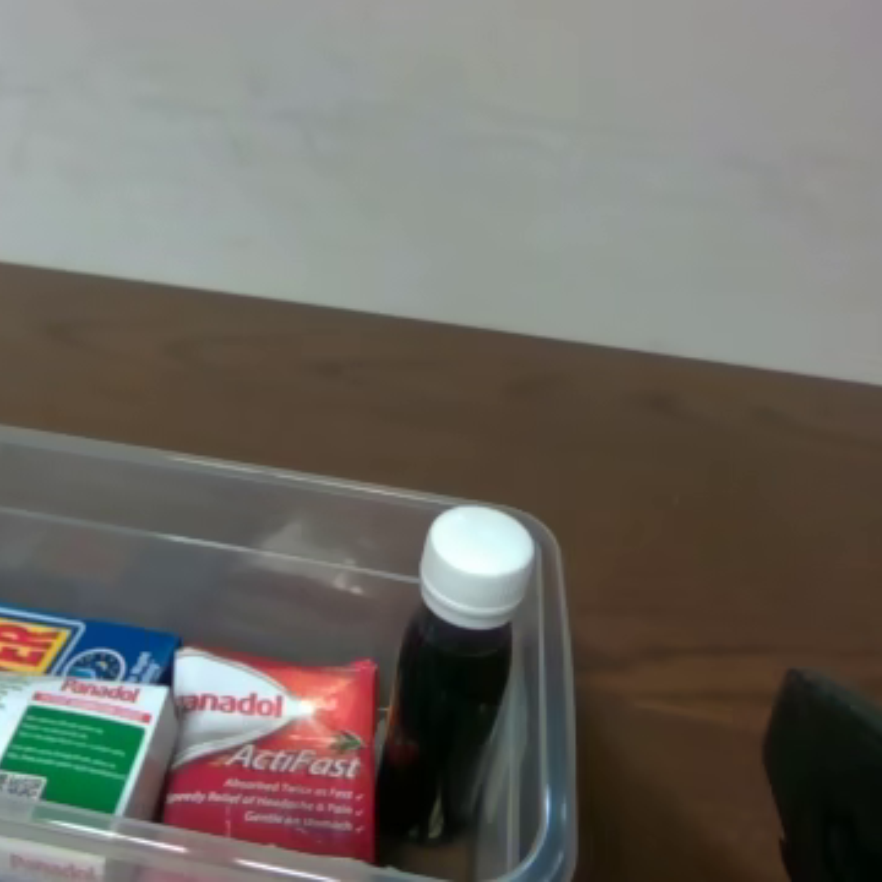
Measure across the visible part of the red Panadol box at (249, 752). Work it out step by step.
True size: about 5.8 cm
Opposite edges: (178, 748), (374, 760)
Size in pixels = sqrt((374 - 178)^2 + (760 - 748)^2) = 196 px
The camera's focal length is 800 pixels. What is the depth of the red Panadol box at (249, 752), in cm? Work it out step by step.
Distance = focal length * true size / size in pixels = 800 * 5.8 / 196 = 23.7 cm
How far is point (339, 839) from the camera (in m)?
0.218
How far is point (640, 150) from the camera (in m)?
0.526
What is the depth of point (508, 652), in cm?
21.9
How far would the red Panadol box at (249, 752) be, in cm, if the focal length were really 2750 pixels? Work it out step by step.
Distance = focal length * true size / size in pixels = 2750 * 5.8 / 196 = 81.4 cm
